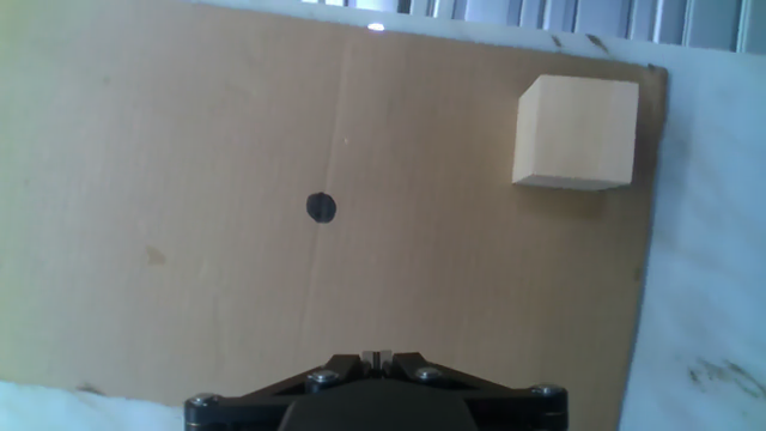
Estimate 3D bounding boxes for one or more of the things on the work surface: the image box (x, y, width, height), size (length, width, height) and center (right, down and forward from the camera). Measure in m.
wooden cube: [512, 75, 126, 115]; [0.064, 0.061, 0.063]; [0.118, -0.049, 0.350] m

